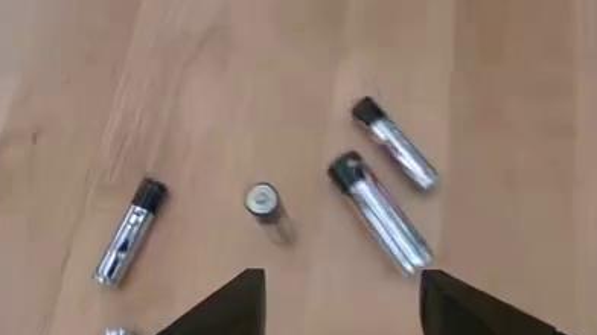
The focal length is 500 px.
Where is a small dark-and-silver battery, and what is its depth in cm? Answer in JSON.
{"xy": [262, 200], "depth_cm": 14.7}
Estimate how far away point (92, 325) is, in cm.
18.4
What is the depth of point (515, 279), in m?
0.17
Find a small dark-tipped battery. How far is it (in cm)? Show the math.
Location: (150, 194)
Opposite edges: (105, 283), (158, 182)
Size in pixels = √((158 − 105)² + (283 − 182)²) = 114 px
Physical size ≈ 4.2 cm
Depth = focal length × physical size / size in pixels = 500 × 4.2 / 114 = 18.4 cm
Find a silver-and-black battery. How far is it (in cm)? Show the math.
Location: (370, 116)
Opposite edges: (357, 102), (435, 185)
Size in pixels = √((435 − 357)² + (185 − 102)²) = 114 px
Physical size ≈ 4.4 cm
Depth = focal length × physical size / size in pixels = 500 × 4.4 / 114 = 19.3 cm
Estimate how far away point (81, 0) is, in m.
0.23
